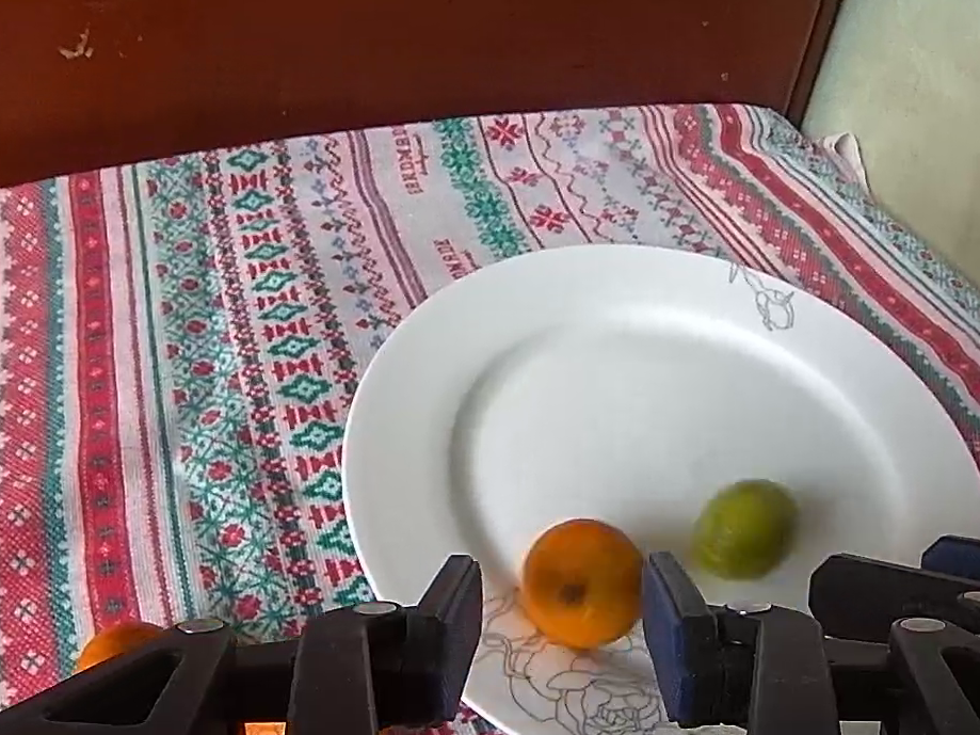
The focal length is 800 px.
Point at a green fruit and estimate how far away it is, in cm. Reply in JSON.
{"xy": [744, 529], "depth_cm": 20.7}
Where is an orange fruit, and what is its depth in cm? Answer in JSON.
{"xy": [582, 582], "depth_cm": 18.4}
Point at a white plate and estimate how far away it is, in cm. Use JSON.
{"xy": [831, 350], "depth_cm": 28.6}
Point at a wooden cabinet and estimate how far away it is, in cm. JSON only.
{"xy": [373, 9], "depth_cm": 30.3}
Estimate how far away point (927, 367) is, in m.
0.300
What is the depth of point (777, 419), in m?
0.267
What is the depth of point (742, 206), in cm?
36.3
